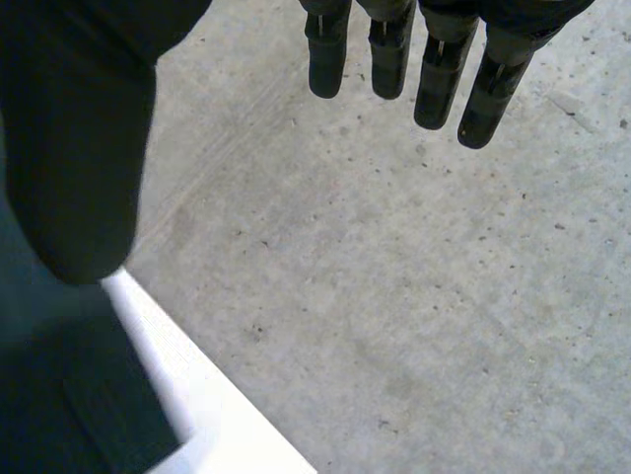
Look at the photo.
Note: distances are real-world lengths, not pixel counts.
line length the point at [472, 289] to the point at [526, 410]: 6.4 in
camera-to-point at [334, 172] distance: 20.9 in
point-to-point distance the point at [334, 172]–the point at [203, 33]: 11.2 in
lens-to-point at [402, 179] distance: 20.4 in
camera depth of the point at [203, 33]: 22.1 in
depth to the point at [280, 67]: 21.5 in
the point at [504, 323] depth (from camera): 19.4 in
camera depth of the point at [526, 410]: 19.0 in
